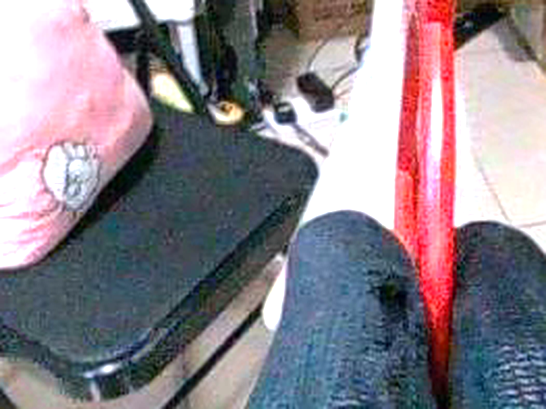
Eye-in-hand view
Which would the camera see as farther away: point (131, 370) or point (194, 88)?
Point (194, 88)

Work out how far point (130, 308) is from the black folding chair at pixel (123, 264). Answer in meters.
0.056 meters

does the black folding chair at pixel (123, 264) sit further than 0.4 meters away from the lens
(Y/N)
Y

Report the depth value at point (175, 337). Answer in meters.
0.812 meters

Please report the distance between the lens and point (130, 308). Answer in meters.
0.805 meters

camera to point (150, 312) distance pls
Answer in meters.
0.801 meters

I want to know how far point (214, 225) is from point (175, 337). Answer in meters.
0.124 meters

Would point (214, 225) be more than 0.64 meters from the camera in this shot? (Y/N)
Y

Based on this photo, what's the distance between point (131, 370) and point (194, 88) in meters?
0.387 meters

